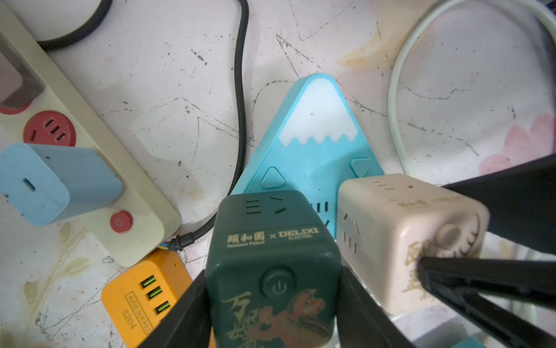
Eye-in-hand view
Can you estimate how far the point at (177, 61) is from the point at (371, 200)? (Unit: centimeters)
20.0 cm or so.

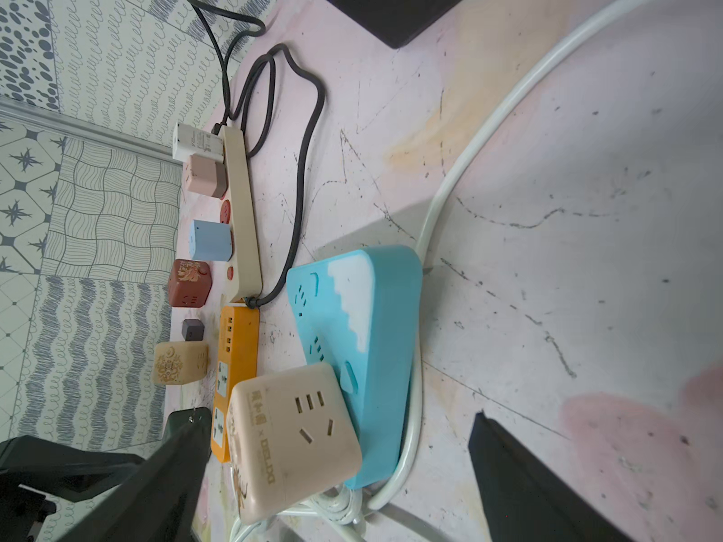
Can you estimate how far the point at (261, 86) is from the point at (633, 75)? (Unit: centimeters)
42.5 cm or so.

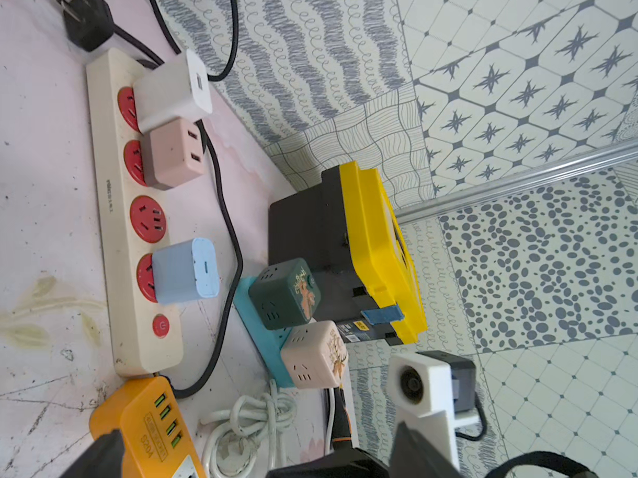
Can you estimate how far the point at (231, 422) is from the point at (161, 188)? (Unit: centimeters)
20.1 cm or so.

